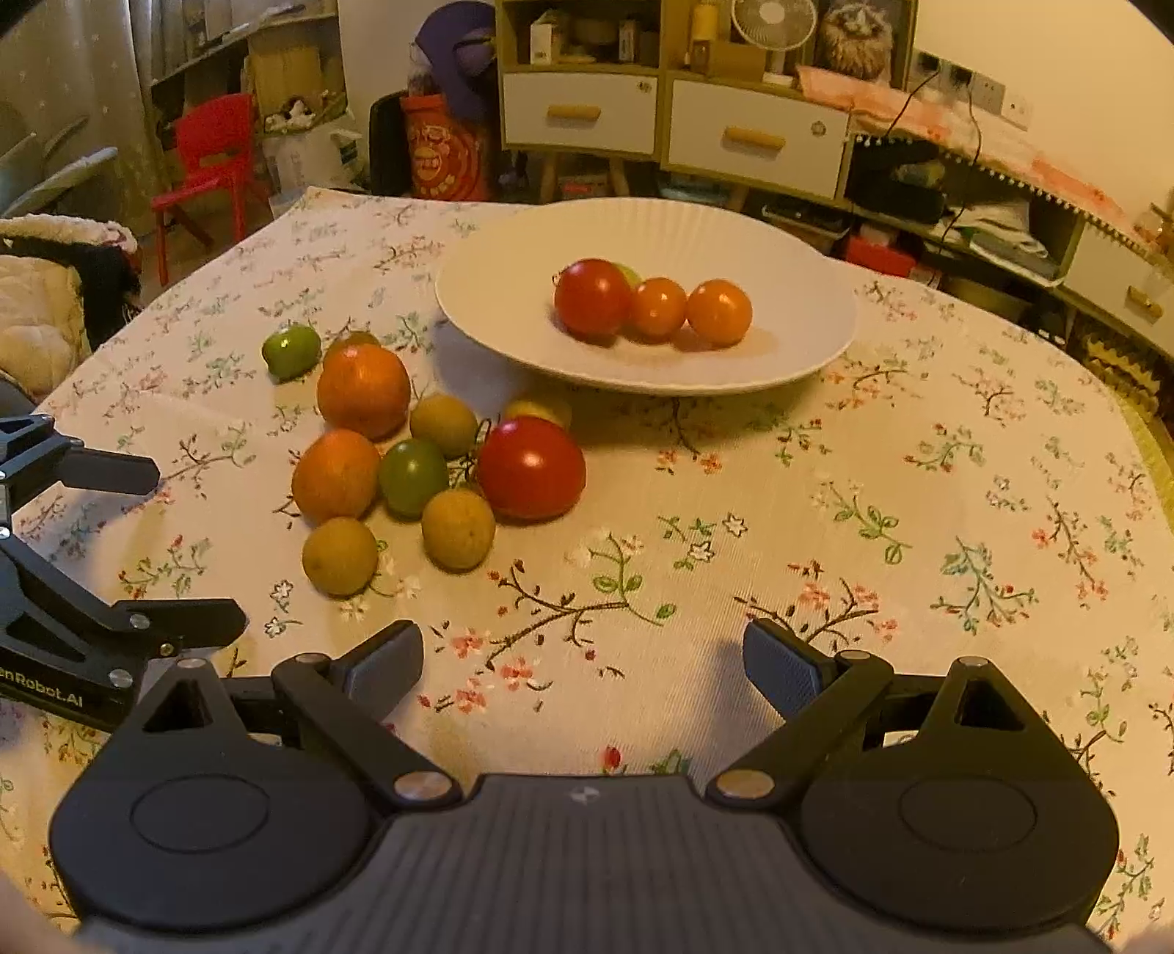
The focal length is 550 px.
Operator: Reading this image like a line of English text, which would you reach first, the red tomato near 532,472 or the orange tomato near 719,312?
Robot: The red tomato.
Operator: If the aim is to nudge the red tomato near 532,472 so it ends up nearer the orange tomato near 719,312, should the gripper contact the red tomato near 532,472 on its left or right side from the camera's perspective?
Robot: Left.
